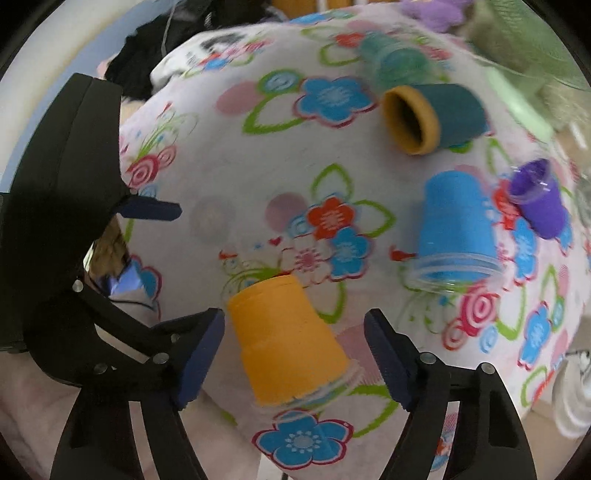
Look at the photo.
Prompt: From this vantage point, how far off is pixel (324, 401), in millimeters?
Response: Estimated at 165 millimetres.

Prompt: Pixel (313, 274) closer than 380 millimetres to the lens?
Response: yep

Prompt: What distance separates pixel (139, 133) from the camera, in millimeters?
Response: Looks like 229 millimetres.

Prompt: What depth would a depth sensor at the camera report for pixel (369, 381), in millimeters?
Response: Depth: 163 millimetres.

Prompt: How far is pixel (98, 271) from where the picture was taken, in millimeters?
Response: Maybe 535 millimetres.

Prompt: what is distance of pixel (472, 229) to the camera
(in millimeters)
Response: I'd say 108 millimetres.

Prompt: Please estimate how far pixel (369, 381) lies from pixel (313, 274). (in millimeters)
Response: About 106 millimetres.

